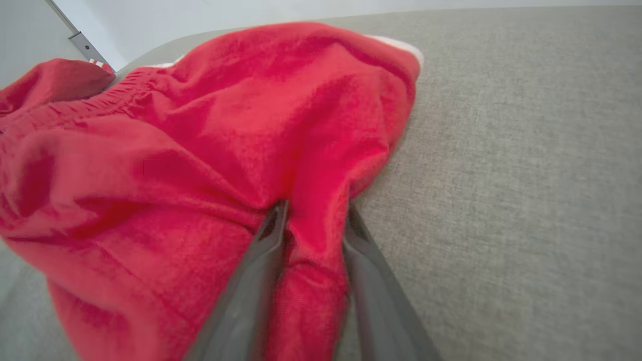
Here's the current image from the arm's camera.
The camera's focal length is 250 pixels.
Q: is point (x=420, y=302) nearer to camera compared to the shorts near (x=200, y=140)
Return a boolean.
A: True
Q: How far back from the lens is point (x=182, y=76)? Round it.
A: 13cm
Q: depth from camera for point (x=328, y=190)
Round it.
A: 10cm
